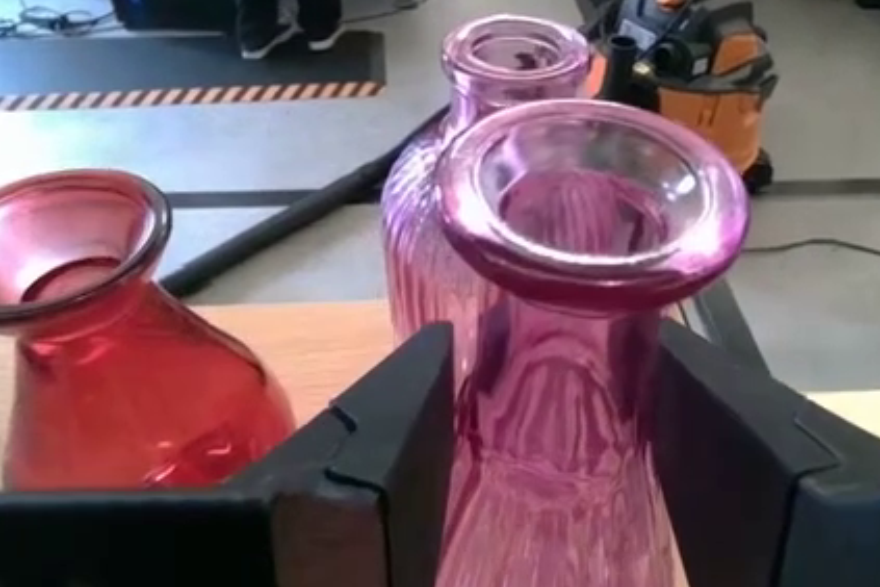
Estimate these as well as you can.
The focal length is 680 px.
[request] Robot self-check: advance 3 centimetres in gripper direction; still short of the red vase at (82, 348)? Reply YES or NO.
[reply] NO.
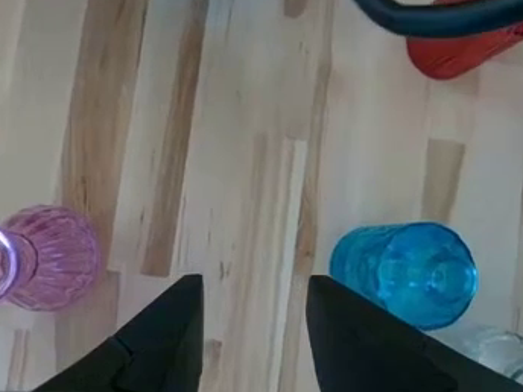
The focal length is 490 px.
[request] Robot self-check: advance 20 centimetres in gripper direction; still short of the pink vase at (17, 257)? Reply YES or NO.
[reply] NO.
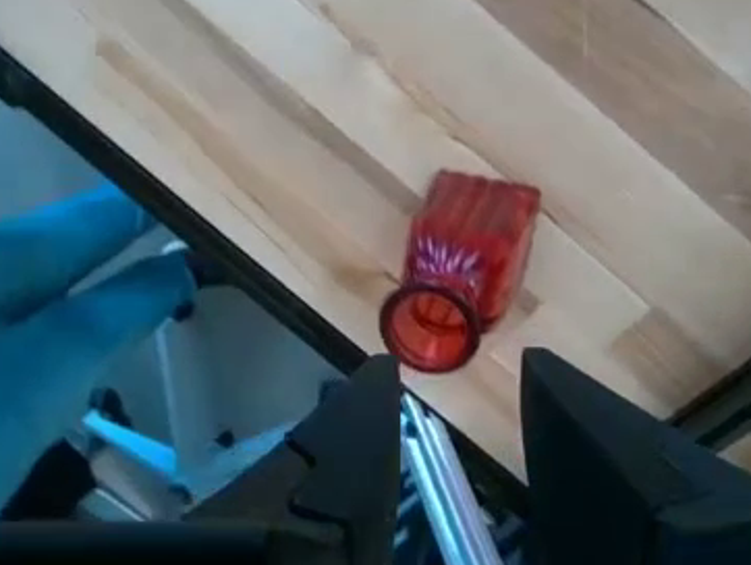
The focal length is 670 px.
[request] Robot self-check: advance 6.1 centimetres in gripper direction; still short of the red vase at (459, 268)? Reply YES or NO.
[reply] YES.
